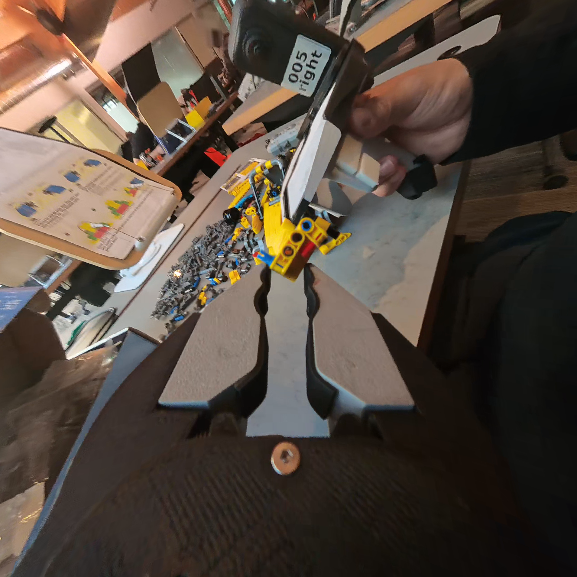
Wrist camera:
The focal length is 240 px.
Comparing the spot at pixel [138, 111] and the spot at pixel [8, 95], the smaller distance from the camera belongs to the spot at pixel [138, 111].
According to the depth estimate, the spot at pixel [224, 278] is 37 centimetres from the camera.
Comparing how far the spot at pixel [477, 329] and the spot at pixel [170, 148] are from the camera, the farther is the spot at pixel [170, 148].
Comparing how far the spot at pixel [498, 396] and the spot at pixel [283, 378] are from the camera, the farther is the spot at pixel [283, 378].
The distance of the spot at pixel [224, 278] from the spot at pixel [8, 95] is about 749 centimetres.
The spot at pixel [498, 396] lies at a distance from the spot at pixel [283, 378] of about 15 centimetres.
